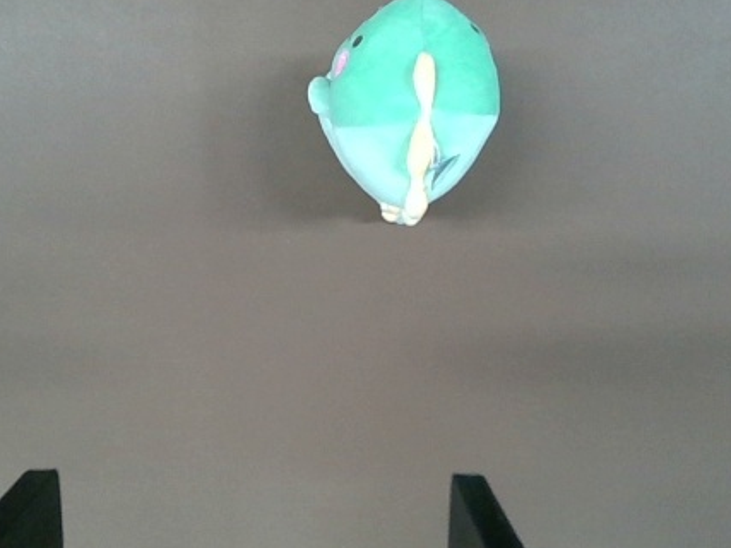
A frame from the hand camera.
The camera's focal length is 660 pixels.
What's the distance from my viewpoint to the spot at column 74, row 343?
approx. 59.3 cm
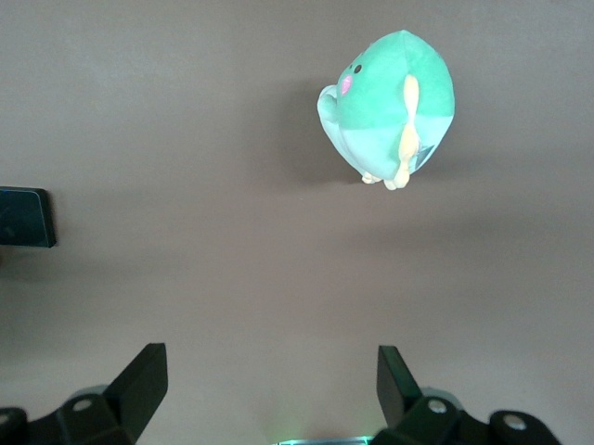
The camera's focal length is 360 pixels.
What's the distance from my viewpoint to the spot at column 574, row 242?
approx. 52.1 cm
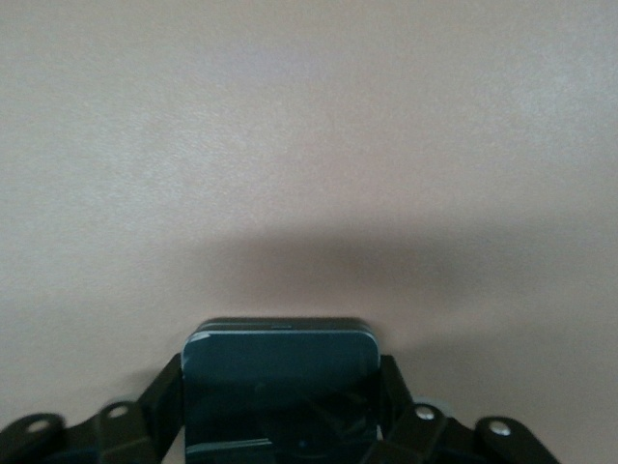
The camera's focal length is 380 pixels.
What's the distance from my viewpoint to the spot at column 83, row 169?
approx. 14.5 cm
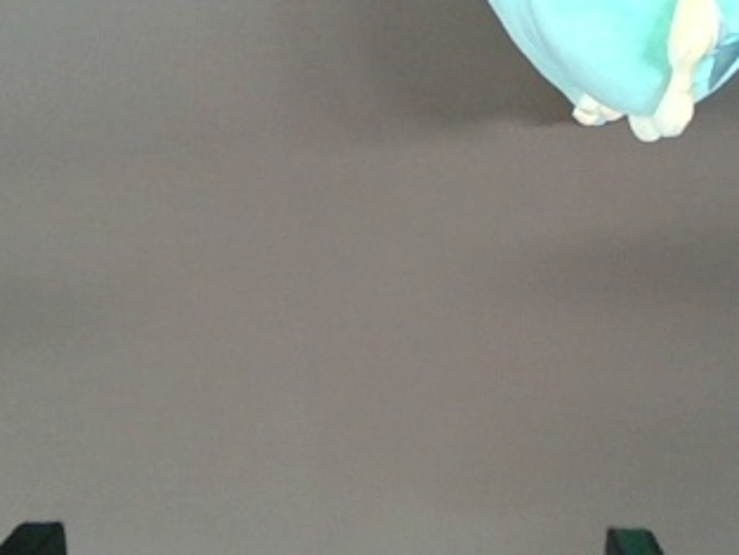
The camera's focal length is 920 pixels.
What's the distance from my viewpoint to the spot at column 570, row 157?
approx. 50.0 cm
